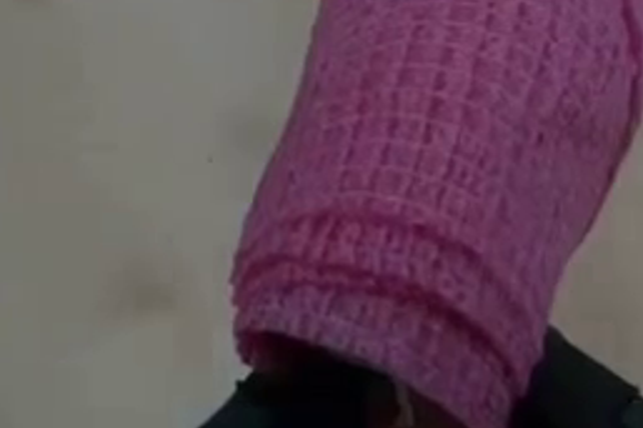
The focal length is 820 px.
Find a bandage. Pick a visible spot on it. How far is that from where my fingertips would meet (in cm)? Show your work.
Where the fingertips would meet: pixel (419, 316), depth ≈ 10.9 cm
Bandage: pixel (496, 126), depth ≈ 7.5 cm
Forward = object depth − fingertip depth = 7.5 − 10.9 = -3.4 cm
Right of the fingertips ≈ 0.4 cm
Down from the fingertips ≈ -2.3 cm
Distance = √(forward² + right² + down²) = √((-3.4)² + 0.4² + (-2.3)²) = 4.1 cm
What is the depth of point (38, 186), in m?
0.326
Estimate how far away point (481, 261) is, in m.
0.072
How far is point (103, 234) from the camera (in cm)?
31.5
